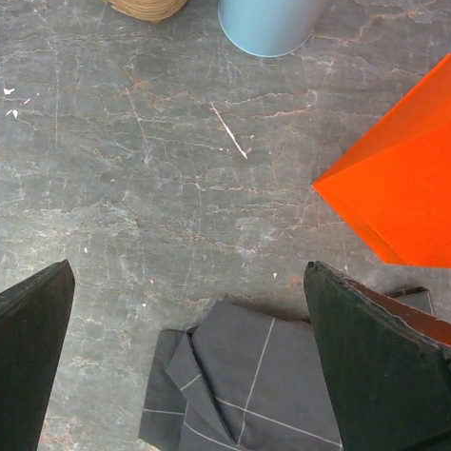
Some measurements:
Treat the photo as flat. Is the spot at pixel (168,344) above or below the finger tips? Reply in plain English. In the photo, the spot at pixel (168,344) is below the finger tips.
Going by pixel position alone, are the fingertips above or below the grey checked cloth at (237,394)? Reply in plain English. The fingertips appear above the grey checked cloth at (237,394) in the image.
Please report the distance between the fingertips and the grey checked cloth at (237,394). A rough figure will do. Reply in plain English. From the end effector fingertips to the grey checked cloth at (237,394) it is 24 cm.
